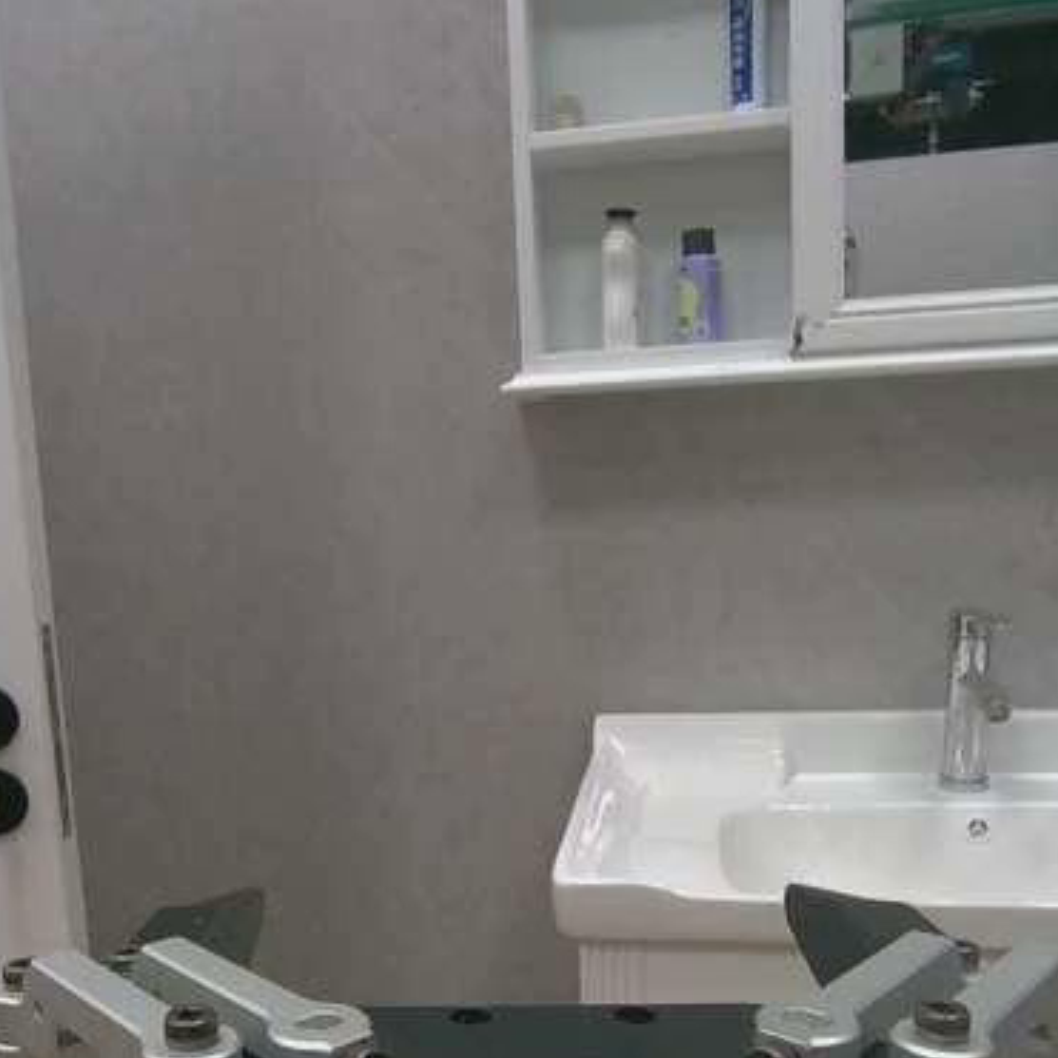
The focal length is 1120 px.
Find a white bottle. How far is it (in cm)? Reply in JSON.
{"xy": [620, 221], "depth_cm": 114.5}
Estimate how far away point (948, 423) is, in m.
1.17
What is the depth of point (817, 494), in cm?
120.7
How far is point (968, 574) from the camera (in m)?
1.19
